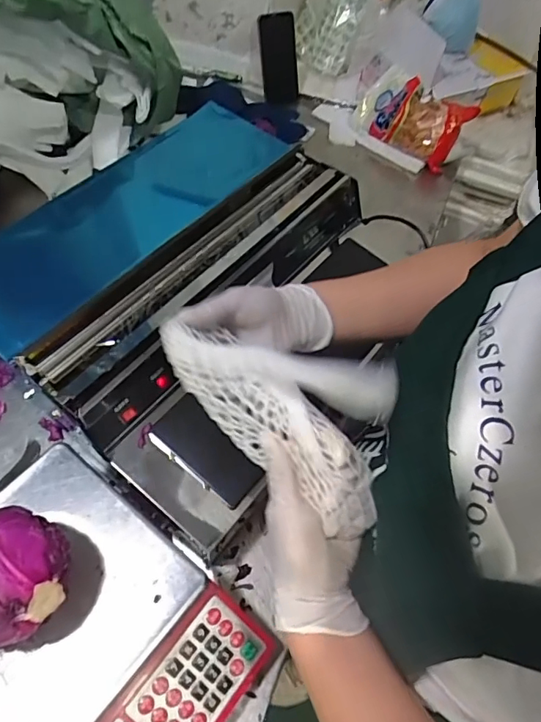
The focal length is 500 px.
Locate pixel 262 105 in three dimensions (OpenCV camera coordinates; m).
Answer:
(-0.015, -0.503, 0.978)

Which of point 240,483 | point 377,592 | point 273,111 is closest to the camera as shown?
point 377,592

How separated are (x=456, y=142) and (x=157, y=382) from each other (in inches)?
28.93

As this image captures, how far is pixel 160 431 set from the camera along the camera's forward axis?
538 mm

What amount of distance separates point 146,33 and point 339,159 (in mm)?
413

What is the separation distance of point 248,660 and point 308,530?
23.7cm

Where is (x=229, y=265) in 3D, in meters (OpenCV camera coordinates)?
(-0.048, -0.112, 0.581)

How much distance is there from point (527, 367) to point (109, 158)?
79.5 centimetres

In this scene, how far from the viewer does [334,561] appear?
0.353 metres

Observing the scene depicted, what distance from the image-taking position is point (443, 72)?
3.028 ft

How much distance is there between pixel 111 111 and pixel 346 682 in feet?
2.728

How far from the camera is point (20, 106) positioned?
2.502 ft

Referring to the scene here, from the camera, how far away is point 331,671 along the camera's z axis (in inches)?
12.89

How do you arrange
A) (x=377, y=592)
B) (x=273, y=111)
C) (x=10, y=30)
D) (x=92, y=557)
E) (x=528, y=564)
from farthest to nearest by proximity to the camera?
1. (x=273, y=111)
2. (x=10, y=30)
3. (x=92, y=557)
4. (x=377, y=592)
5. (x=528, y=564)

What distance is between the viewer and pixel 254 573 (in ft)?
1.862

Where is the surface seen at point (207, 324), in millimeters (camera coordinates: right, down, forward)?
(-50, -29, 394)

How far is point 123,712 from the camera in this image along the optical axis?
43.5 centimetres

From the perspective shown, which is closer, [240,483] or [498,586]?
[498,586]

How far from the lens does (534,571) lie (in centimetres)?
21.7

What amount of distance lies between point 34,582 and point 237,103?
896 mm

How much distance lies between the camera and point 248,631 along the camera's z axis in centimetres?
49.3

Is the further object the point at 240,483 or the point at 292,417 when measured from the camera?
the point at 240,483

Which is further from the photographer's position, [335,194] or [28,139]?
[28,139]
